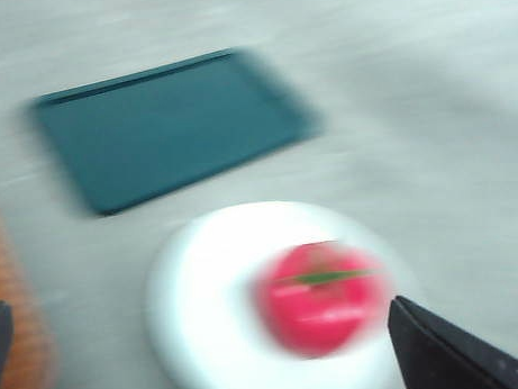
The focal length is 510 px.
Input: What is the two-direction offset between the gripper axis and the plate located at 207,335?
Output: 0.1 in right, 6.1 in down
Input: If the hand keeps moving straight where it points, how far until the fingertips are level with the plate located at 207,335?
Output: 8.0 in
